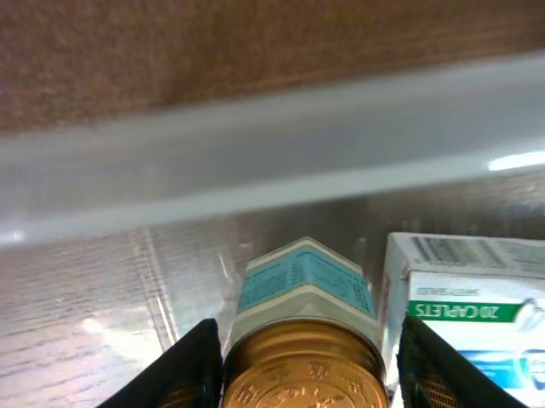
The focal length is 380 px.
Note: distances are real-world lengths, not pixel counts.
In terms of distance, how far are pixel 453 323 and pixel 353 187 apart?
5.3cm

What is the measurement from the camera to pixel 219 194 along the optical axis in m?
0.131

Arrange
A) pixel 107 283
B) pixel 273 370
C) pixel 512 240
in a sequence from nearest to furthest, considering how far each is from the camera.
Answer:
pixel 273 370, pixel 512 240, pixel 107 283

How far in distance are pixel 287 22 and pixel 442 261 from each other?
3.27 inches

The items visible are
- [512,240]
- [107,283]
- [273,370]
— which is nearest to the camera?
[273,370]

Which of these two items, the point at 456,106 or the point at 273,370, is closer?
the point at 273,370

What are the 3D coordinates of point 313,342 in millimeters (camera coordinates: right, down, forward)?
(8, 28, 76)

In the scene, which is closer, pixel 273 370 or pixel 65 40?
pixel 273 370

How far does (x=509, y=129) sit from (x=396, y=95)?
0.131 feet

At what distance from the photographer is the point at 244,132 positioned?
12.4 cm

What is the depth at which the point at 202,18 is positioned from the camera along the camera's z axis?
0.375 feet

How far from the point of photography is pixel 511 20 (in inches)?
4.19

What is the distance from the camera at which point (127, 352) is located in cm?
15.4

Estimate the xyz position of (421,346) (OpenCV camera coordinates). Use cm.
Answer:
(3.1, 2.9, 7.4)

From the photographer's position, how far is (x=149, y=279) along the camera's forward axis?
0.143m

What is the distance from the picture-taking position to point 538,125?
115mm

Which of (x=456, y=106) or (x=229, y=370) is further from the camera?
(x=456, y=106)

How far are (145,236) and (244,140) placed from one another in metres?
0.049

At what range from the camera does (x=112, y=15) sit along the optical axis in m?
0.117

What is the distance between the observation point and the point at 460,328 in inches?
3.84

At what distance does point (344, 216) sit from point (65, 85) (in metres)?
0.099

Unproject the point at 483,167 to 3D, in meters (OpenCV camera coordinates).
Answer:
(0.071, -0.012, 0.121)

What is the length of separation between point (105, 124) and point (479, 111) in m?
0.121
